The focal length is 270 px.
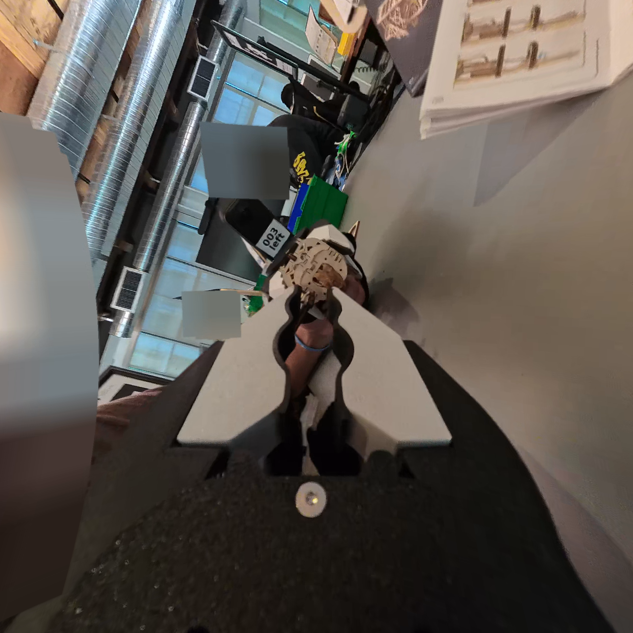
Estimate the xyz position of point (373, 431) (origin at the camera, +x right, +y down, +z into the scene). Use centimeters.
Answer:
(1.4, 2.8, 6.6)

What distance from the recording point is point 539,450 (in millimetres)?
113

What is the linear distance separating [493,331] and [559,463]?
6.9 centimetres

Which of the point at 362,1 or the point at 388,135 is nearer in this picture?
the point at 362,1

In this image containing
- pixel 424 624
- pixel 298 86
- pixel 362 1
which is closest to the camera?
pixel 424 624

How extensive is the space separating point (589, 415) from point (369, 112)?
71.4 cm

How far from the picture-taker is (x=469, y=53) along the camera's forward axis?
0.167 metres

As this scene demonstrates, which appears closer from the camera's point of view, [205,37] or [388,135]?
[388,135]

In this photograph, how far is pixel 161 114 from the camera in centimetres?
400.9

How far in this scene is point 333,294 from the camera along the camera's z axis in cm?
12.4

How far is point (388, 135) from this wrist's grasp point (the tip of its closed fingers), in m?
0.493

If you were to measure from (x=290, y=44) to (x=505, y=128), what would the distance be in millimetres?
6555

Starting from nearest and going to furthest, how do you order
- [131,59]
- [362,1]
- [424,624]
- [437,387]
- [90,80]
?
1. [424,624]
2. [437,387]
3. [362,1]
4. [90,80]
5. [131,59]

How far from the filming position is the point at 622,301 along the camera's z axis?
0.335ft

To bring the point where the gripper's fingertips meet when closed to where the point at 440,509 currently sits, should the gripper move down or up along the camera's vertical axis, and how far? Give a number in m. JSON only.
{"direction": "down", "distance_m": 0.050}

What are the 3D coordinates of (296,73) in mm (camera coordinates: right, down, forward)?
(-81, -999, 1090)

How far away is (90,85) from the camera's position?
2.431m

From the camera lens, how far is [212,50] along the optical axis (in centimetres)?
439.6

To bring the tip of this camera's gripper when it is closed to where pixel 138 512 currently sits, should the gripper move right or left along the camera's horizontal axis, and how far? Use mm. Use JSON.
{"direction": "left", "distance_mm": 33}

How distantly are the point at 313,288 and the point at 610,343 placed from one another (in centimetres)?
13.3

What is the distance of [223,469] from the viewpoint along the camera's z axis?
6.2 centimetres

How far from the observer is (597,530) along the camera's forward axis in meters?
0.090

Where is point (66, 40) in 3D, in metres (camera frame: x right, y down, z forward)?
(-2.150, -2.377, 2.283)

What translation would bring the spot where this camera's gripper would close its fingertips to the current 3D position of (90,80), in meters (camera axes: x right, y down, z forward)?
(-2.058, -2.128, 2.264)

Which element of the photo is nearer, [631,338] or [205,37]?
[631,338]

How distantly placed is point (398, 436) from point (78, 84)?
12.242ft

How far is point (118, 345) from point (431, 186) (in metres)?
5.656
